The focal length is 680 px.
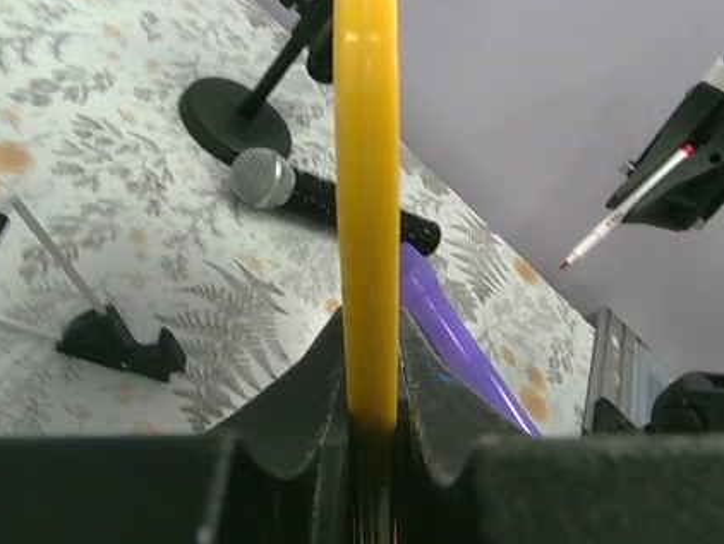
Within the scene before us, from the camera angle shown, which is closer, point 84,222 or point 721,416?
point 84,222

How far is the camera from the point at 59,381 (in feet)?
1.288

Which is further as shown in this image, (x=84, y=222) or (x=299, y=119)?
(x=299, y=119)

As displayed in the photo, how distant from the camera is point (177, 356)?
419mm

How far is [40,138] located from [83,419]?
222mm

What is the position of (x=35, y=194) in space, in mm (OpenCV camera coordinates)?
(-222, -53, 459)

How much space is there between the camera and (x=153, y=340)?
1.469 feet

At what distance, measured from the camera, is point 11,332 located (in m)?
0.393

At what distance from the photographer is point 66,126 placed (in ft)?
1.687

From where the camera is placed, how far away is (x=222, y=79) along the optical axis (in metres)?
0.651

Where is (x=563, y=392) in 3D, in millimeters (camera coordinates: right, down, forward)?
(218, 129, 727)

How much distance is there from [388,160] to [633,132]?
80.0 centimetres

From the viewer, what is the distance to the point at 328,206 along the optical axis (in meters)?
0.606

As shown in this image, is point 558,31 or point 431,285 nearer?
point 431,285

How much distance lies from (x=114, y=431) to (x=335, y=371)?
33.0cm

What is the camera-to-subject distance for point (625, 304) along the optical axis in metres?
0.908

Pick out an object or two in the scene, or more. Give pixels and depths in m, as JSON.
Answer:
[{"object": "marker", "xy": [627, 210], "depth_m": 0.472}]

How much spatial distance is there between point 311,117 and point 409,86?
17.7 cm
